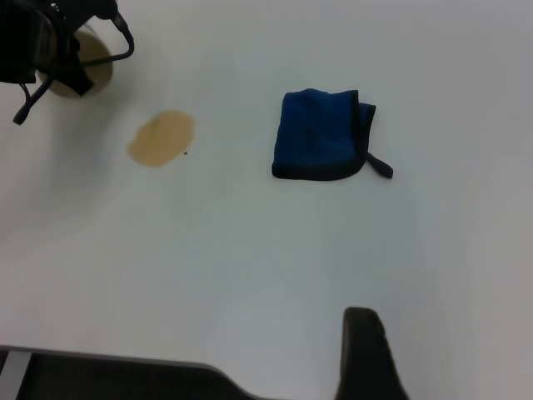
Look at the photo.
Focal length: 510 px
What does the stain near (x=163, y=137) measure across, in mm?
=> 91 mm.
